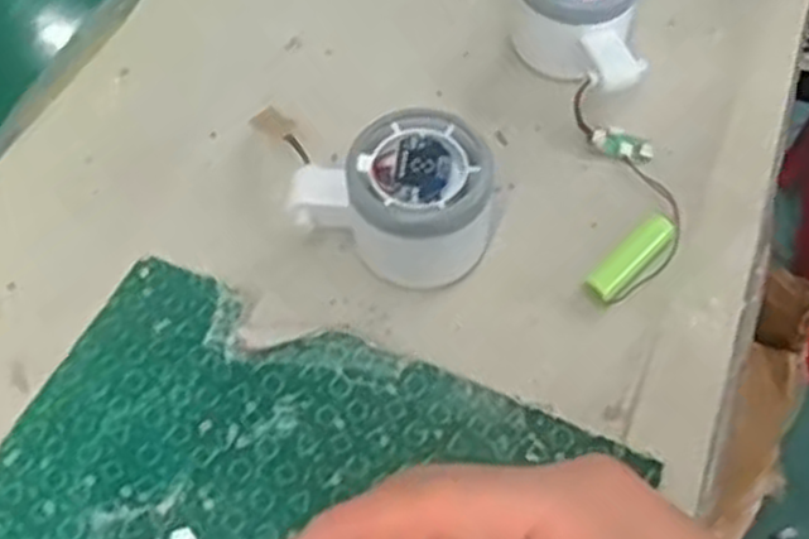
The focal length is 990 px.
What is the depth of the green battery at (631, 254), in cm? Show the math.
Opposite edges: (595, 299), (674, 222)
Physical size ≈ 4.6 cm
Apparent size = √((674 − 595)² + (299 − 222)²) = 110 px
Depth = focal length × physical size ÷ apparent size = 990 × 4.6 ÷ 110 = 41.4 cm
